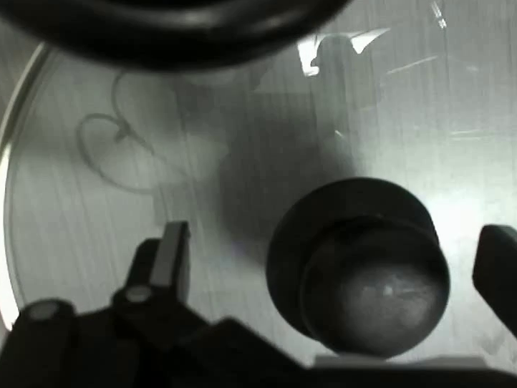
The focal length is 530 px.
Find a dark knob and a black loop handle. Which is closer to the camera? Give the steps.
Dark knob: pixel (356, 266), depth ≈ 14.9 cm
Black loop handle: pixel (217, 26), depth ≈ 7.6 cm
Depths: 7.6 < 14.9
Answer: black loop handle
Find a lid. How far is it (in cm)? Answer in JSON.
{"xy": [452, 94], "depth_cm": 19.9}
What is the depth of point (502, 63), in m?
0.199
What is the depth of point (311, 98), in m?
0.193
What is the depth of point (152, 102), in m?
0.188
